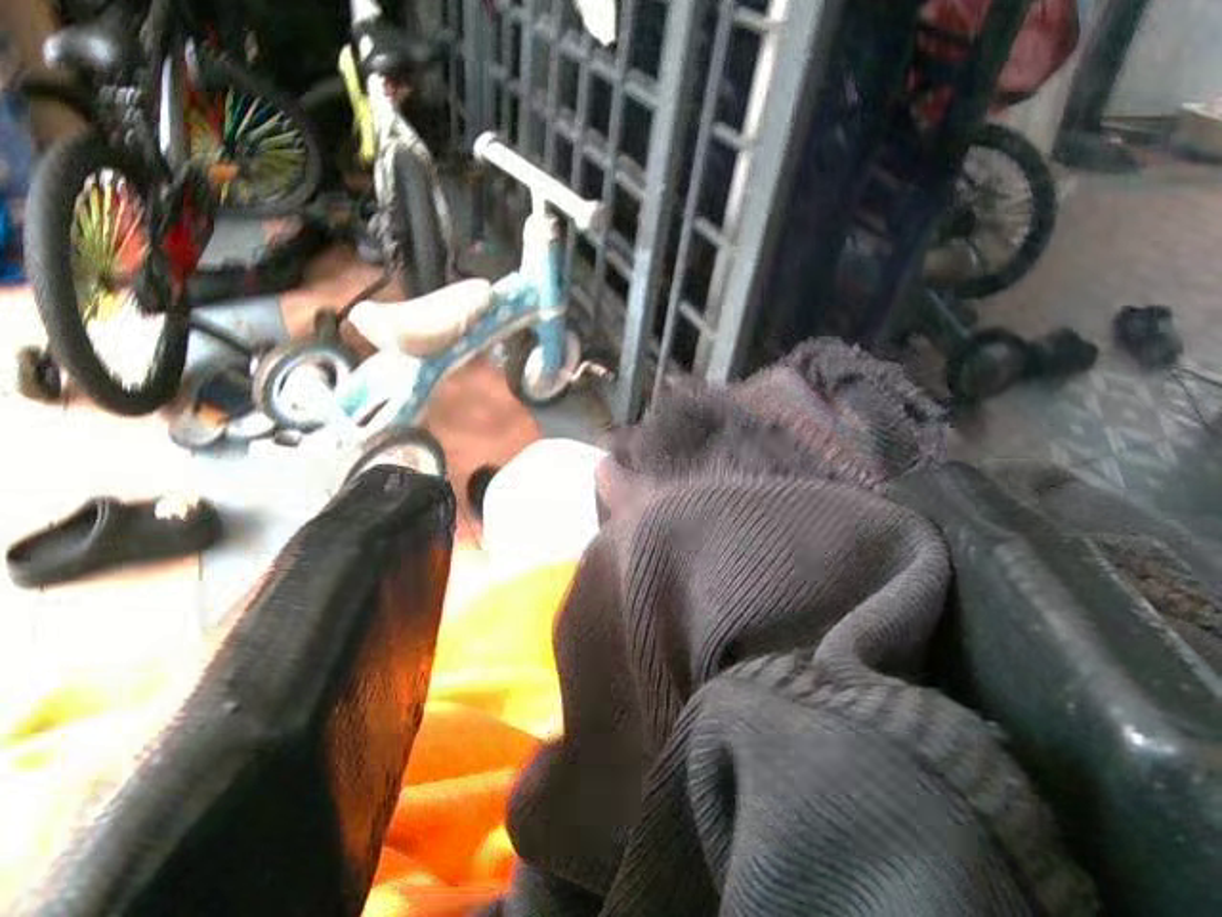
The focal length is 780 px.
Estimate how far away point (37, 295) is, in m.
1.03
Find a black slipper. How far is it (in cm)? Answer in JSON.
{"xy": [107, 533], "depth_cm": 102.6}
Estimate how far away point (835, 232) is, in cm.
105.1
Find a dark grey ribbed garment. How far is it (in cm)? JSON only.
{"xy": [757, 759], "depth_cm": 6.6}
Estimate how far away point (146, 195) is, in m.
1.25
